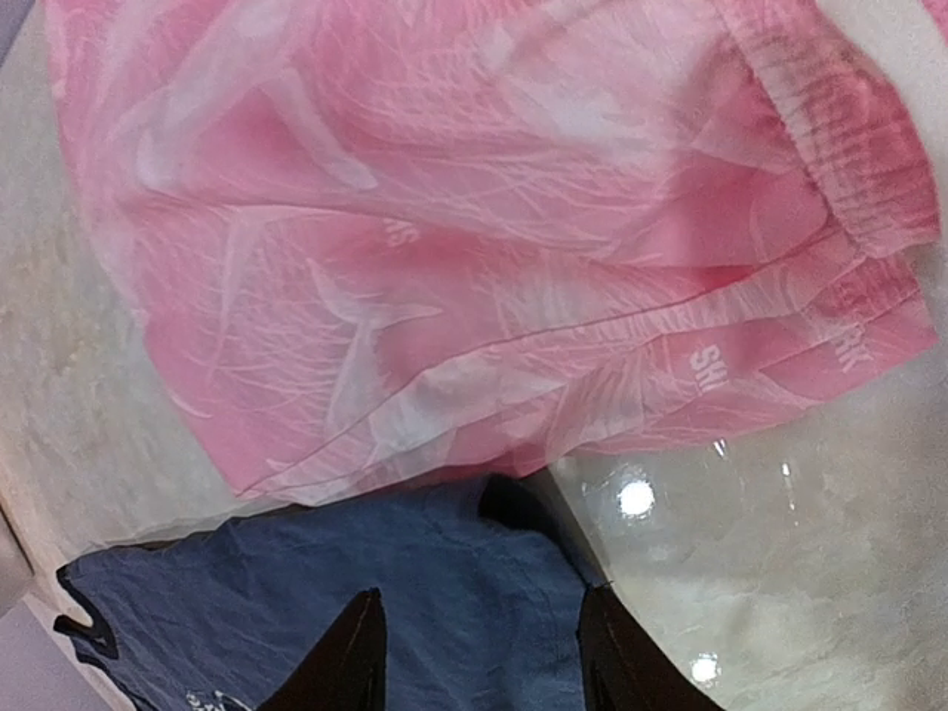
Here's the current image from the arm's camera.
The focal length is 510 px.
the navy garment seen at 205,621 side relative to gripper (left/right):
Left.
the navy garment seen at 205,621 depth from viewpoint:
9.9 inches.
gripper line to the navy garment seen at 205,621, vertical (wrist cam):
6.7 inches down.
